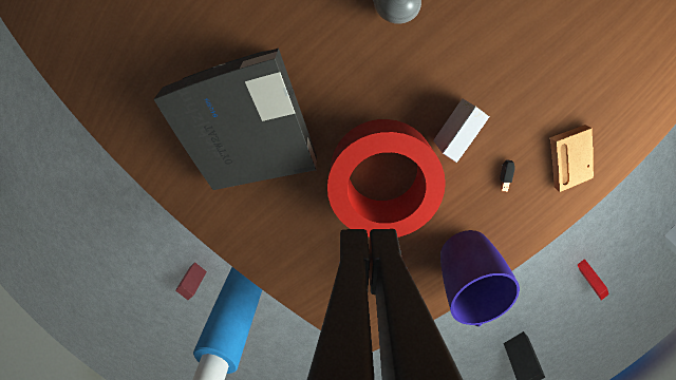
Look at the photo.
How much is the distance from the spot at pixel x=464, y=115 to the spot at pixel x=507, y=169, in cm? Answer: 9.5 cm
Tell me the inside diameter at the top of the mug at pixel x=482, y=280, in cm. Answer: 7.6 cm
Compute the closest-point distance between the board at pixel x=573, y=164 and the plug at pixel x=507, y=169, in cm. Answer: 5.7 cm
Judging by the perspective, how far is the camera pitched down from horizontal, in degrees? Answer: 63 degrees
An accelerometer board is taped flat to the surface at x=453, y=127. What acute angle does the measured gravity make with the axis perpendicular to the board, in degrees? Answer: 89 degrees
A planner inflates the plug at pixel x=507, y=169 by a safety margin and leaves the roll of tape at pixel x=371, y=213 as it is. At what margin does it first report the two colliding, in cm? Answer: 8.2 cm
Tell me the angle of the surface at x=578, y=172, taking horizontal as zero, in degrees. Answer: 0 degrees
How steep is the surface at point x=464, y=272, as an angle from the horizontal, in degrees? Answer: 89 degrees
